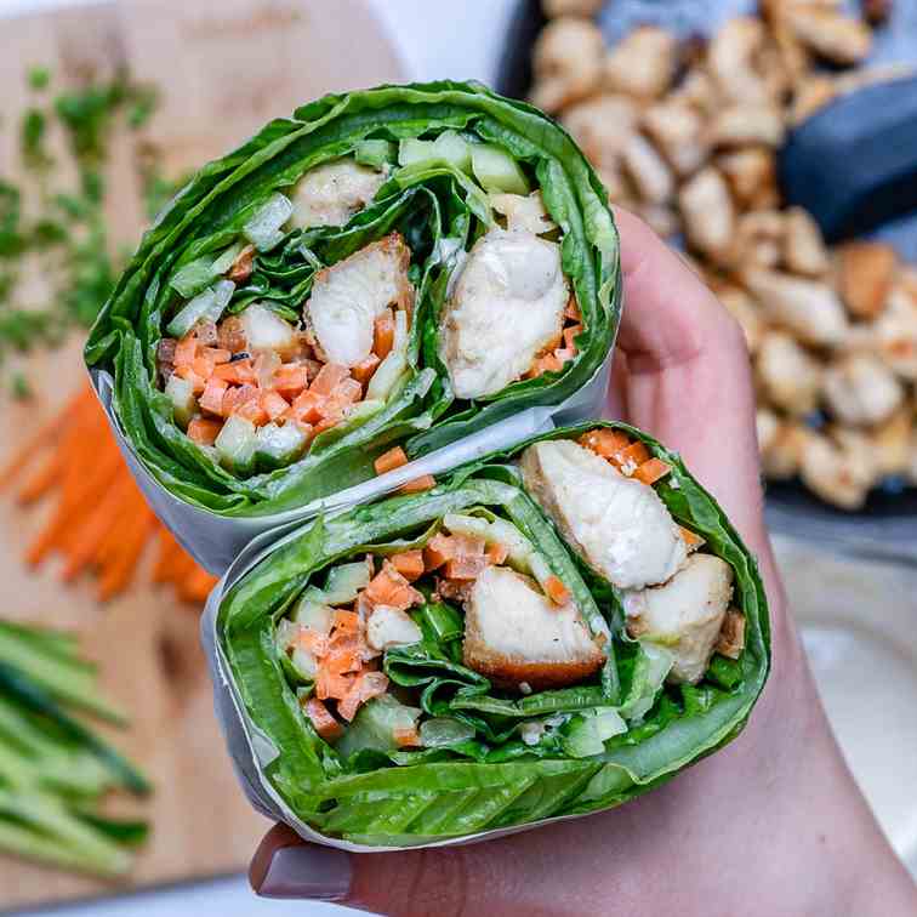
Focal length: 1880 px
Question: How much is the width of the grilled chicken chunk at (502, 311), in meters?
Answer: 0.02

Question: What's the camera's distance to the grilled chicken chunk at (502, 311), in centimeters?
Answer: 29

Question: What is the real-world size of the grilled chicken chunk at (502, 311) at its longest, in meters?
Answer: 0.03

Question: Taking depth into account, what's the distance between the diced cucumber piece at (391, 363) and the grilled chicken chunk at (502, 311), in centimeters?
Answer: 2

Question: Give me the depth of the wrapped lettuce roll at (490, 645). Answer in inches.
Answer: 11

